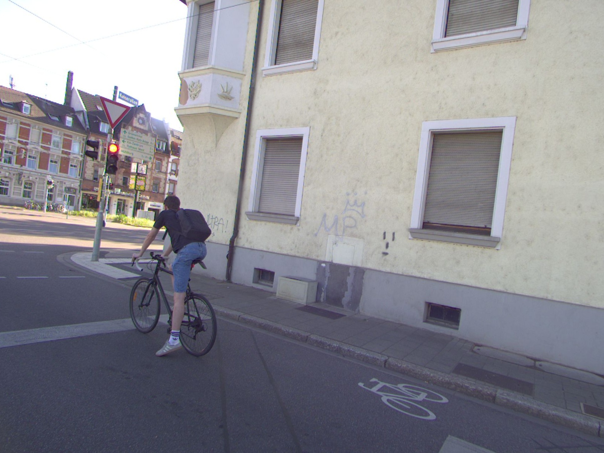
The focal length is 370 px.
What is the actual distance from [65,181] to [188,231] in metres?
60.0

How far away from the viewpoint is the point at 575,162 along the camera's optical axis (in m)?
5.44

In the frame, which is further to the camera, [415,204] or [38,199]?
[38,199]

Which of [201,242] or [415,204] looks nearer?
[201,242]

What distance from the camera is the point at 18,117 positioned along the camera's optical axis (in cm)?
4927

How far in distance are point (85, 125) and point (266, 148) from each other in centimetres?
5799

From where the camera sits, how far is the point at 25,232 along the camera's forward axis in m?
16.1

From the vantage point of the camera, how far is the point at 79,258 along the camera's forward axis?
35.6 ft

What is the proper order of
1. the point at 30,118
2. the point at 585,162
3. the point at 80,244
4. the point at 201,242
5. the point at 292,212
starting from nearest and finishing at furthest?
the point at 201,242 → the point at 585,162 → the point at 292,212 → the point at 80,244 → the point at 30,118

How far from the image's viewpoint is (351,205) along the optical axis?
7.46 m

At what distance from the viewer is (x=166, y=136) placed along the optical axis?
69.8 m

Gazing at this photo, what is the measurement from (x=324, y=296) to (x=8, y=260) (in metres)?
7.58

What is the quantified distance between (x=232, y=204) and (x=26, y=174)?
54.1 meters

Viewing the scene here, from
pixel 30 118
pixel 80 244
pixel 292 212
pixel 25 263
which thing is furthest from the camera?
pixel 30 118

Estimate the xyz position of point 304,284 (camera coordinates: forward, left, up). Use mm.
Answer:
(7378, -60, -1118)

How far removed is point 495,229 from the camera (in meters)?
5.96

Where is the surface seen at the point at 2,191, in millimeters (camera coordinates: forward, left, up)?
(49730, 38183, 4280)

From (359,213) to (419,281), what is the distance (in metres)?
1.72

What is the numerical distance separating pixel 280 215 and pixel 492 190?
4406 mm

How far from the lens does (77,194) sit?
56.1 m

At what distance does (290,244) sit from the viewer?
27.0 feet

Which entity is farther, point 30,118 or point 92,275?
point 30,118

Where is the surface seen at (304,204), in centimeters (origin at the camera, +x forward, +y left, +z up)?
(813, -7, 46)
